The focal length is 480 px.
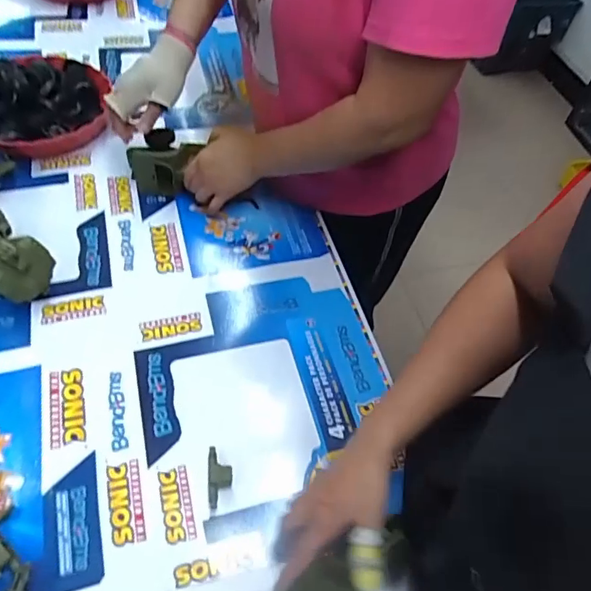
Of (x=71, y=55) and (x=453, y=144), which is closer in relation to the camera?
(x=453, y=144)

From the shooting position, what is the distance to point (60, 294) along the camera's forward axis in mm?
629

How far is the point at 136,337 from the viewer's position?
0.61 meters

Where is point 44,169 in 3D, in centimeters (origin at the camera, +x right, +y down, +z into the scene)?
(-39.0, -19.3, 76.2)

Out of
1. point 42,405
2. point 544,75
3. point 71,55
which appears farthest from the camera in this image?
point 544,75

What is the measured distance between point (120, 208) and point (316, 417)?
0.44m

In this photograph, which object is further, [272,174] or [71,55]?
[71,55]

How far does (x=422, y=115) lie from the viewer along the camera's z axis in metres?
0.49

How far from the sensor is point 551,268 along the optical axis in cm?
36.8

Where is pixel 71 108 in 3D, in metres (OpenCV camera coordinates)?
(-0.369, -0.305, 0.815)

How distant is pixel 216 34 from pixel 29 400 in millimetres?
825

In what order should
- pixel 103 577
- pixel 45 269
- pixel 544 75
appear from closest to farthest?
pixel 103 577, pixel 45 269, pixel 544 75

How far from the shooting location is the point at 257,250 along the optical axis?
713 millimetres

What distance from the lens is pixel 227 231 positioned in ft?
2.37

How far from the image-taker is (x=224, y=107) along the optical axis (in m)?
0.89

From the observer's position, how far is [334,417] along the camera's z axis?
1.864 ft

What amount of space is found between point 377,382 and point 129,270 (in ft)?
1.21

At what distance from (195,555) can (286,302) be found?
33.0cm

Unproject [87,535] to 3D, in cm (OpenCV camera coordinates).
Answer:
(-20.6, 23.9, 46.7)

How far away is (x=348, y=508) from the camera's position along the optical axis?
1.294 feet

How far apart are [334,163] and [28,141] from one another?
0.47 meters

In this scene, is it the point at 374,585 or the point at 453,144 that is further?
the point at 453,144

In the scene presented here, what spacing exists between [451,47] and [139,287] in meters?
0.46
